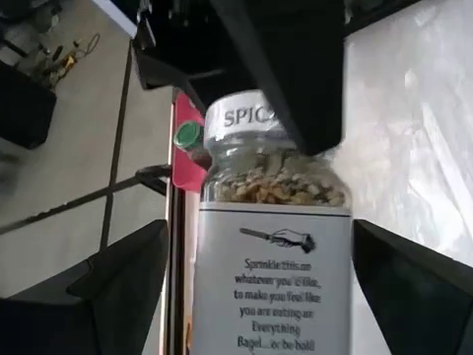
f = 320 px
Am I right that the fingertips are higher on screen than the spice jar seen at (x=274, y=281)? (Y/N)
Y
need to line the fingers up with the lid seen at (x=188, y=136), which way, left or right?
left
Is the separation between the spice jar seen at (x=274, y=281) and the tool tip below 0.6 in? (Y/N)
N
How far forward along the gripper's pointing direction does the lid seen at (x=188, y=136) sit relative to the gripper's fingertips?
about 13.0 in
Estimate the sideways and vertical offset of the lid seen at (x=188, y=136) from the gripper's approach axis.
2.8 in to the left and 1.5 in down
